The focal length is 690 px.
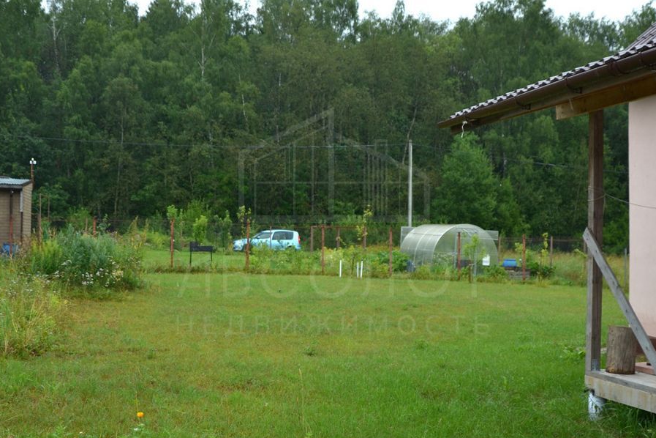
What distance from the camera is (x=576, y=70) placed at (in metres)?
5.39

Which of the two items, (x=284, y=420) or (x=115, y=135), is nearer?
(x=284, y=420)

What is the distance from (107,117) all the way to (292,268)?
23.8m

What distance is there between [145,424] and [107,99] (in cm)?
3730

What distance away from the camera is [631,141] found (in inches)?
309

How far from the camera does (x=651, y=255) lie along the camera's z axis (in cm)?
744

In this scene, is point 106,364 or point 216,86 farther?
point 216,86

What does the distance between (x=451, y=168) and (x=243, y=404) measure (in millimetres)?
35043

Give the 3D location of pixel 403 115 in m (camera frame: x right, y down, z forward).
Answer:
(4.68, -6.42, 42.80)

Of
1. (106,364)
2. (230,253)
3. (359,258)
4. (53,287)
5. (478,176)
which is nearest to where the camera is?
(106,364)

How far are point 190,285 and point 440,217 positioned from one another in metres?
25.0

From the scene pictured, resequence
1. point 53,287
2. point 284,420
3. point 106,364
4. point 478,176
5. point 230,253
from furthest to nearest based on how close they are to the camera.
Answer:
point 478,176, point 230,253, point 53,287, point 106,364, point 284,420

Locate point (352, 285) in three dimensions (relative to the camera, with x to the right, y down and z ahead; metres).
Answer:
(0.64, 1.69, 17.64)

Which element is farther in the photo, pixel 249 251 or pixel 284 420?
pixel 249 251

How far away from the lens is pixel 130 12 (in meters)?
46.6

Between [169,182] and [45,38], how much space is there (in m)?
12.9

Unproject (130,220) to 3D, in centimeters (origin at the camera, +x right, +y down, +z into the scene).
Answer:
(-1079, 10, 3777)

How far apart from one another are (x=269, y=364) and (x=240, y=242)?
2213 centimetres

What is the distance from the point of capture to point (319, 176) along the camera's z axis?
3880 centimetres

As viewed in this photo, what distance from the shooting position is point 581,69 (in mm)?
5325

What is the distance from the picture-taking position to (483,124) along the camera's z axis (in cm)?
684

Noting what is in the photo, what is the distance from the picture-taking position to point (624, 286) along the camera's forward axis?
1957 centimetres

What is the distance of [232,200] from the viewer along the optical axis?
1512 inches
